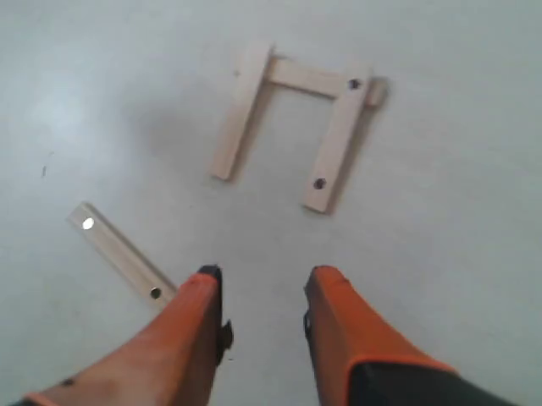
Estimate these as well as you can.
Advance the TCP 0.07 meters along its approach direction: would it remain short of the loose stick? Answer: yes
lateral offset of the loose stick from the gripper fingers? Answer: left: 0.106 meters
